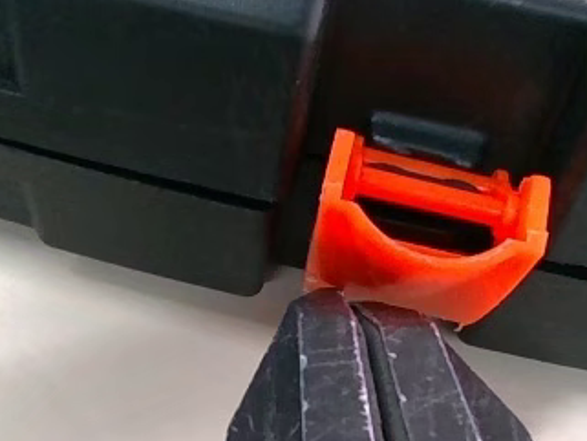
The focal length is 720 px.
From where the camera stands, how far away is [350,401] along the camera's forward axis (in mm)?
66

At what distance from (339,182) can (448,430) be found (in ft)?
0.105

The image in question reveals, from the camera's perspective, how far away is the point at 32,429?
0.103 m

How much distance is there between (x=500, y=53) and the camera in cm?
8.4

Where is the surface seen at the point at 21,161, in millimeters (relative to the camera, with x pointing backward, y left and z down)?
(-106, 39, -8)

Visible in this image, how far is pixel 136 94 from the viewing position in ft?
0.290

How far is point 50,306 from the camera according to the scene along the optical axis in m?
0.117

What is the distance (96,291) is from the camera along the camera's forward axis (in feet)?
0.393

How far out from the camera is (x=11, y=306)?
116 mm

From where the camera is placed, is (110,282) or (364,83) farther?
(110,282)

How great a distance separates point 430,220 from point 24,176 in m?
0.061

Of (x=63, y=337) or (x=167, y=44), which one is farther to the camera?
(x=63, y=337)

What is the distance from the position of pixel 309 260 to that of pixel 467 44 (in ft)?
0.107

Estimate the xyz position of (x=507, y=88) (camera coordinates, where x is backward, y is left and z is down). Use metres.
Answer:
(-0.086, -0.025, -0.015)

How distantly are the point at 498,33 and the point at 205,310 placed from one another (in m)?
0.063

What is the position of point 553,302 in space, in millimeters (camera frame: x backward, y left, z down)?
(-104, -38, 12)

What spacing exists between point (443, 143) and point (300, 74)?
21 mm

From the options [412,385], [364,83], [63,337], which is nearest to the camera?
[412,385]

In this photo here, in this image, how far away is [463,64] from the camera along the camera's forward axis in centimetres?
8.6

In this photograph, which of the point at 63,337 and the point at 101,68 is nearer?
the point at 101,68

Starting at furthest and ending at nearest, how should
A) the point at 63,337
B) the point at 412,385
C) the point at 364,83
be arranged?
the point at 63,337
the point at 364,83
the point at 412,385

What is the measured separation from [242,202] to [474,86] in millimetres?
35

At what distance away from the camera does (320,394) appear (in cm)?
6.7
